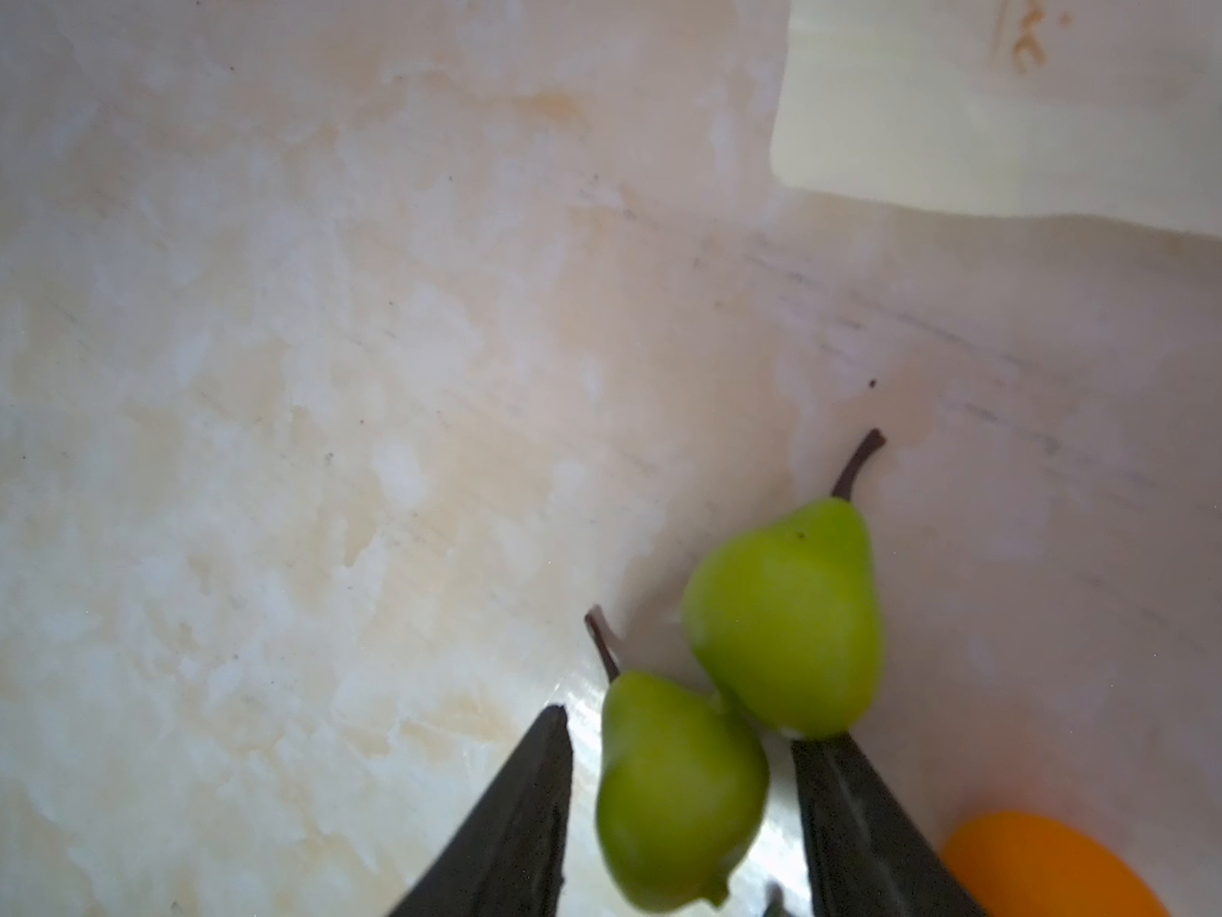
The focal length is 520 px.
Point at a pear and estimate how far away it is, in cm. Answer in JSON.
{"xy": [683, 762], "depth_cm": 8.2}
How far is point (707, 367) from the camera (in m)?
0.10
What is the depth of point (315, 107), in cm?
13.0
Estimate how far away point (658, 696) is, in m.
0.09
